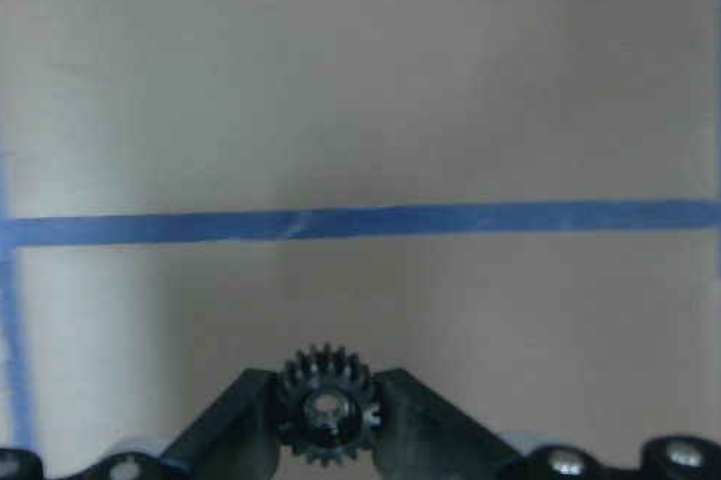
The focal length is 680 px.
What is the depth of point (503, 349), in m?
0.228
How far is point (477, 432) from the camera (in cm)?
11.5
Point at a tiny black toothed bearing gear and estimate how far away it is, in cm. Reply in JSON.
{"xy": [328, 405], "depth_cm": 14.0}
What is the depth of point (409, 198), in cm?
22.5
